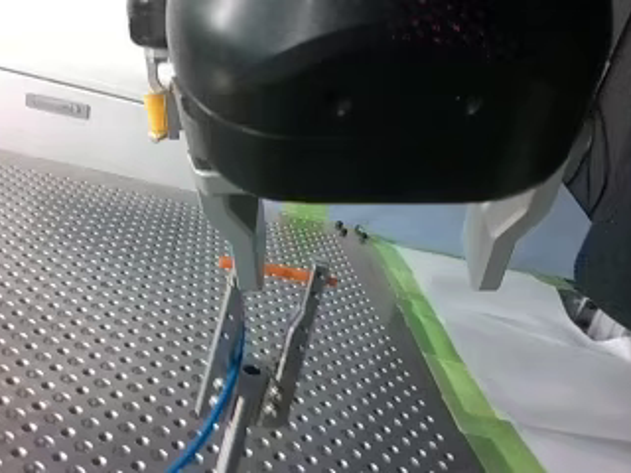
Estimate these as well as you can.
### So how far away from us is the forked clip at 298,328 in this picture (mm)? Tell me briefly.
199 millimetres.

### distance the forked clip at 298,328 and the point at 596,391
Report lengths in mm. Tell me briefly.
~502 millimetres

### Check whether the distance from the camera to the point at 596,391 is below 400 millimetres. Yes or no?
no

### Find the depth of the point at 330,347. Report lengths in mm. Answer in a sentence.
That's 504 millimetres.

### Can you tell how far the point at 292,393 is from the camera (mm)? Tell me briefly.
Maybe 207 millimetres.

